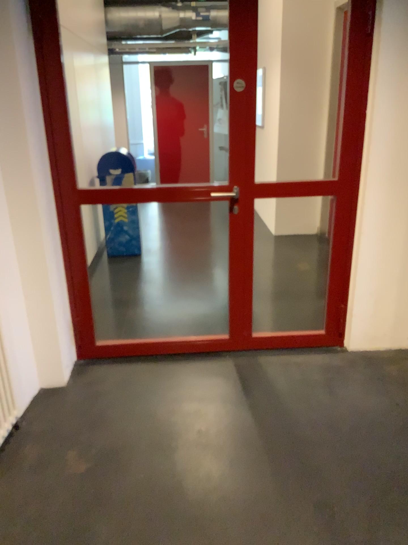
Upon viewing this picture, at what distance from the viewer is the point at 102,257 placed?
4.74 meters

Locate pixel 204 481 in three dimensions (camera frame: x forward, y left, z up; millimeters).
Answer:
(1981, -4, -926)

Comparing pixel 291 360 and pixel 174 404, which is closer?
pixel 174 404

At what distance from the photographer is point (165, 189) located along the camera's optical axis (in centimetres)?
258

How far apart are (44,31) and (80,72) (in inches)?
84.2

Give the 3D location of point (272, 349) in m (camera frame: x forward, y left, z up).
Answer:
(2.98, -0.45, -0.54)

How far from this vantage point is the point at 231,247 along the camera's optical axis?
109 inches

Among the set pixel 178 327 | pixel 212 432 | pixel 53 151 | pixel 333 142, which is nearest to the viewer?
pixel 212 432

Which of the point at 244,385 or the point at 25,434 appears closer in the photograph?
the point at 25,434

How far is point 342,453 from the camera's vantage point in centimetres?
212

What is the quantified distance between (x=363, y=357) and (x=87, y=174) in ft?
9.59

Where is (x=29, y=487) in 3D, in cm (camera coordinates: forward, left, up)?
(197, 75, -95)

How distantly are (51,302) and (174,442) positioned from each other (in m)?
1.00

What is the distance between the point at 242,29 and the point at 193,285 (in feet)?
7.28

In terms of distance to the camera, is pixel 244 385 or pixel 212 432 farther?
pixel 244 385

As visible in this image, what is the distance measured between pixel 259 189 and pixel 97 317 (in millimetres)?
1622

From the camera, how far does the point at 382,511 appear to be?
1.83 meters

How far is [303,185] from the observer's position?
266 centimetres

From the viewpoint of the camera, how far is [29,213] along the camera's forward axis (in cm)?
234

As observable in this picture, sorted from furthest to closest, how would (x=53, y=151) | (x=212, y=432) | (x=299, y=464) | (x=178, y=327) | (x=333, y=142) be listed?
(x=178, y=327) > (x=333, y=142) > (x=53, y=151) > (x=212, y=432) > (x=299, y=464)

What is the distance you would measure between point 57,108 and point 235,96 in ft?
3.11

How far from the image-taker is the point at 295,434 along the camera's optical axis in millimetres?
2242

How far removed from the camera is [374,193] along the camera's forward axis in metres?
2.63
